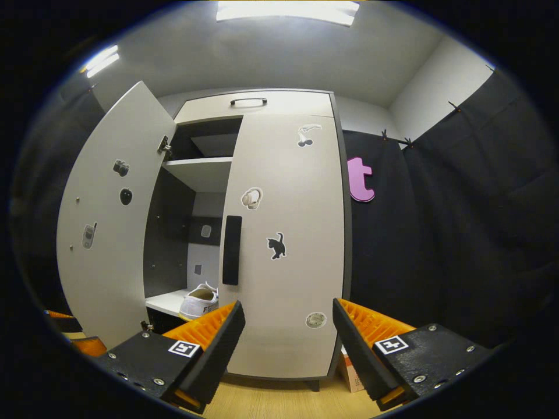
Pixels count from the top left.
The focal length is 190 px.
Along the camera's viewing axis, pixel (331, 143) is 41 cm out.
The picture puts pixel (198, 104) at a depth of 49 cm.
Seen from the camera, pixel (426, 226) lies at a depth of 72 cm.
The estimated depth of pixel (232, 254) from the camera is 32 cm.
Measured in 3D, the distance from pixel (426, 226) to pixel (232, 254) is 92 cm.
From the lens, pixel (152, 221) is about 43 cm away.
